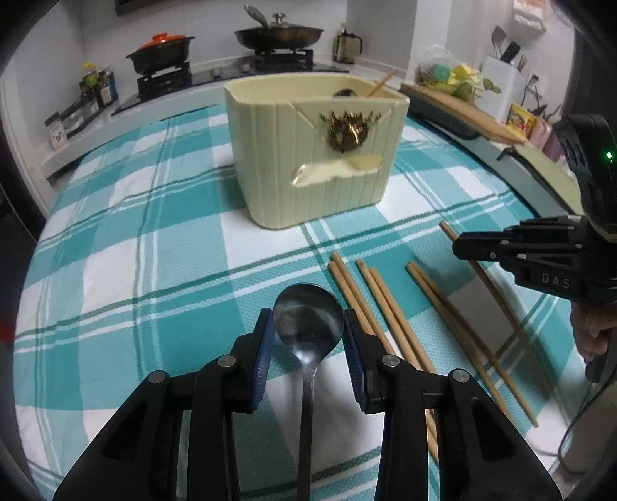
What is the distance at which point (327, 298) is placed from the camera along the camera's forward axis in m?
0.129

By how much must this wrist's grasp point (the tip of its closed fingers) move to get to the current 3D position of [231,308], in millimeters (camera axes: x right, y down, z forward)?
(-59, 8, 46)

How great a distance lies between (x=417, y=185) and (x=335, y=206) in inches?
5.62

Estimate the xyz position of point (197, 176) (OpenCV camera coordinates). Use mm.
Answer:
(-148, -107, 287)

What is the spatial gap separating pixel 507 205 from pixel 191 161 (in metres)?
0.524

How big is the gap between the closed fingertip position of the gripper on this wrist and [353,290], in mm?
70

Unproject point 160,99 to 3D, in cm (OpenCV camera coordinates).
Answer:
(-38.5, -40.9, 43.6)

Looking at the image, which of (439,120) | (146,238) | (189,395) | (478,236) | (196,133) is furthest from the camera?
(439,120)

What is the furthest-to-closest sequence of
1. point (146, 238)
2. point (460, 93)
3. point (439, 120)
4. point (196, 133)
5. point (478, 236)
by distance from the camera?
point (460, 93), point (439, 120), point (196, 133), point (146, 238), point (478, 236)

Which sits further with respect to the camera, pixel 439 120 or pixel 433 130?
pixel 433 130

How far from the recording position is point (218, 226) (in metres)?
0.231

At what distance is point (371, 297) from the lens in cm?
19.0

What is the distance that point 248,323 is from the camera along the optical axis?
0.562ft

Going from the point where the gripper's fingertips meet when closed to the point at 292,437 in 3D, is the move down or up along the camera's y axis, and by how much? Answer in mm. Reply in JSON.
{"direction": "down", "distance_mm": 83}

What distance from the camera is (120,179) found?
11.47 inches

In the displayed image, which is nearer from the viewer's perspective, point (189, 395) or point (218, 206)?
point (189, 395)

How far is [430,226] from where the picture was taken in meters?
0.246

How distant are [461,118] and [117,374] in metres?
0.668

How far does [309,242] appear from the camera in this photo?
0.731 ft

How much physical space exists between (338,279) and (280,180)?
0.094 m

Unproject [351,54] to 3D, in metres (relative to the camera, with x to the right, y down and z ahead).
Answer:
(0.214, -0.955, 0.819)

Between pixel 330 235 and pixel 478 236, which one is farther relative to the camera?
pixel 330 235

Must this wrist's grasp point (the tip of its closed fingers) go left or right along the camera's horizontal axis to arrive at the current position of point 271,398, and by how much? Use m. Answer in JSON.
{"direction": "left", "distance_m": 0.023}

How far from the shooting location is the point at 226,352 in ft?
0.509

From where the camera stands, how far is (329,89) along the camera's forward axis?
9.71 inches

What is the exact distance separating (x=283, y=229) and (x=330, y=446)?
193 mm

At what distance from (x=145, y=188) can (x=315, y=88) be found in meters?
0.265
